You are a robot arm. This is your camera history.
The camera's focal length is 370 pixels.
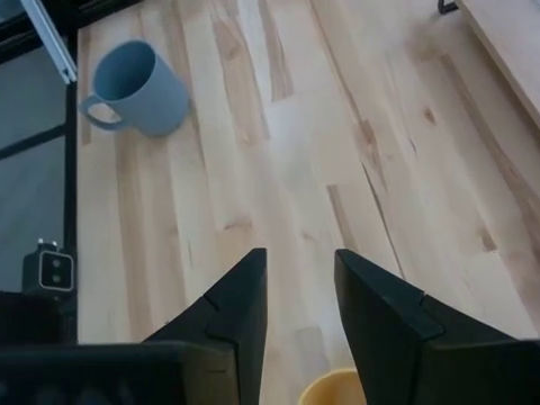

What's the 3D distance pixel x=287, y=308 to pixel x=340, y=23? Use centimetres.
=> 35.8 cm
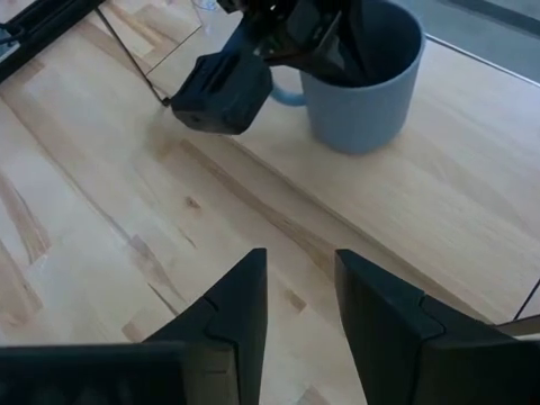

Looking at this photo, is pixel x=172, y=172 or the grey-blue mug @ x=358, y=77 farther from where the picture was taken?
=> Pixel x=172, y=172
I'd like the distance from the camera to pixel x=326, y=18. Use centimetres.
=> 19.6 cm
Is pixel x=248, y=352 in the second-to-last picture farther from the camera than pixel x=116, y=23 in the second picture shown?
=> No
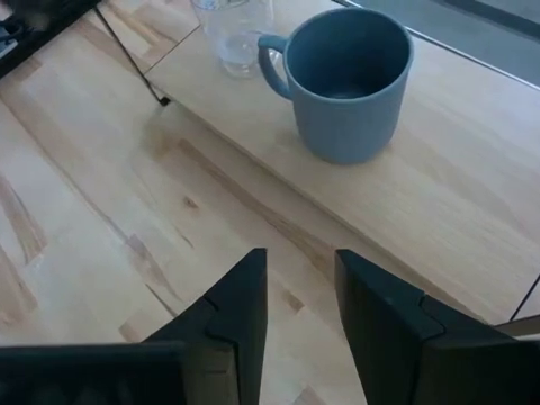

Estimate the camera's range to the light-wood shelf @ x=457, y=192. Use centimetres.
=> 28.5 cm
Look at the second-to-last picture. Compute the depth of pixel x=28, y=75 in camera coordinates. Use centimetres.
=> 51.7 cm
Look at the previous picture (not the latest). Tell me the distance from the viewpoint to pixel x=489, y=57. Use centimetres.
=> 131.8 cm
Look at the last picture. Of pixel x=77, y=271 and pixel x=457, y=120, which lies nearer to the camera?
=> Pixel x=457, y=120
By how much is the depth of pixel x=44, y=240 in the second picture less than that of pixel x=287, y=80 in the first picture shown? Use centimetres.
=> 6.4 cm
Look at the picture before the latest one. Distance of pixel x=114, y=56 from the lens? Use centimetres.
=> 49.9 cm
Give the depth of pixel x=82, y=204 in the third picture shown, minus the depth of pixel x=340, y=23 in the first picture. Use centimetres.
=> -6.3 cm
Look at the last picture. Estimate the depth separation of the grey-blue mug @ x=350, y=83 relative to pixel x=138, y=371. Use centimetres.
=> 28.1 cm
